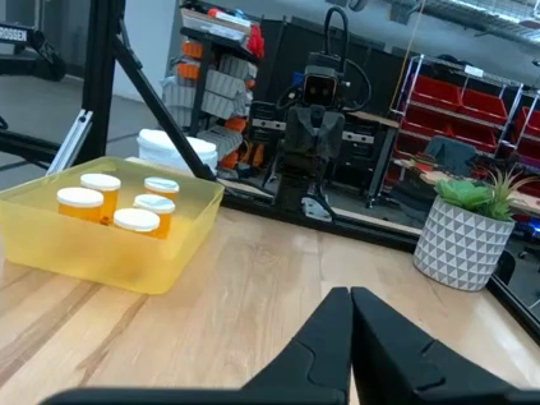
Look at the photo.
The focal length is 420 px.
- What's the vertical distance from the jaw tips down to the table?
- The drop is 189 millimetres.
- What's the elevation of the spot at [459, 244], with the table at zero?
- Its height is 71 millimetres.
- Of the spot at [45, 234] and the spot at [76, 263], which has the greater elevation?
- It's the spot at [45, 234].
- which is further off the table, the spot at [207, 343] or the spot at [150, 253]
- It's the spot at [150, 253].
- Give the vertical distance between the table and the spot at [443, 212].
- Its height is 106 millimetres.
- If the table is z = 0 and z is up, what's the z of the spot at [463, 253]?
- It's 58 millimetres up.
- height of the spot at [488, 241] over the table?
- Its height is 89 millimetres.
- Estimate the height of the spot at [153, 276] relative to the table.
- Its height is 23 millimetres.
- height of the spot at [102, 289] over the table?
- It's 0 millimetres up.
